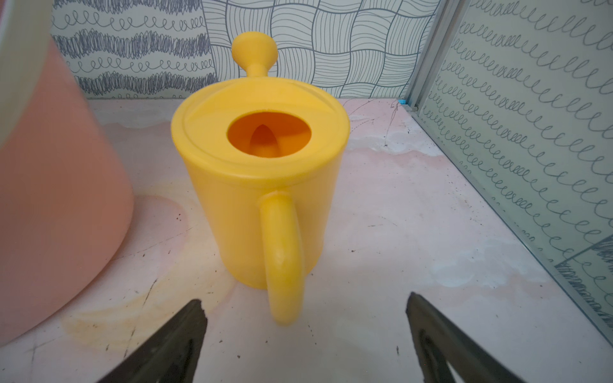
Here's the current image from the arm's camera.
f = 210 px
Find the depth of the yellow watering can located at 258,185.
~9.0 centimeters

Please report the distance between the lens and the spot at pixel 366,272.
~18.7 centimeters

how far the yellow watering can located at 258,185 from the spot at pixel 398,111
~37.3 centimeters

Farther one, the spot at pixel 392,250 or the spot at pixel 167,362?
the spot at pixel 392,250

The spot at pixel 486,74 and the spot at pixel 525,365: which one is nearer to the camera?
the spot at pixel 525,365

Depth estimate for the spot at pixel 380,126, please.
~34.7 centimeters

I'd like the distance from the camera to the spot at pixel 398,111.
~38.6 centimeters

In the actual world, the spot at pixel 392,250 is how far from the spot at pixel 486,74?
~31.1 centimeters

